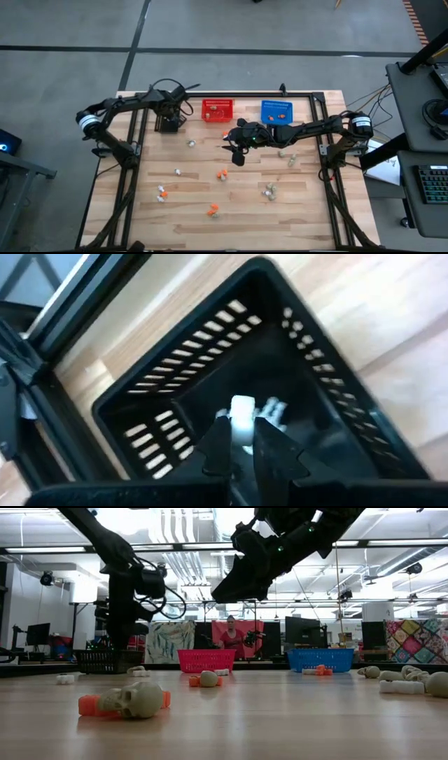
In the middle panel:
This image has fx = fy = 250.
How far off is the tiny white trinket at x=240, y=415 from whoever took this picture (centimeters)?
10.7
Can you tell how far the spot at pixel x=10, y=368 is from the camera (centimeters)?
19.3
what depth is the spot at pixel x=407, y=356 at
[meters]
0.128
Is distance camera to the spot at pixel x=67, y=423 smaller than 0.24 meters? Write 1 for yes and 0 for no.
1
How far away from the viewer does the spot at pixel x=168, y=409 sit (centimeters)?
16.4
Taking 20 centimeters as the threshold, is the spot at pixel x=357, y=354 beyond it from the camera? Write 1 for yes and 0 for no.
0
